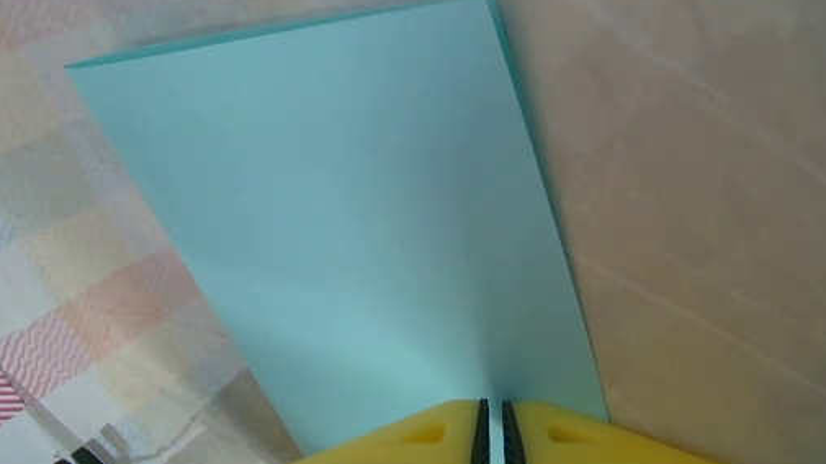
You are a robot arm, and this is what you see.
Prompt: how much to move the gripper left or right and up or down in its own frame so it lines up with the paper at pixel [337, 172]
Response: 2.1cm left and 3.8cm up

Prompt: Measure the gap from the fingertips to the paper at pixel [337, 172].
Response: ~4.4cm

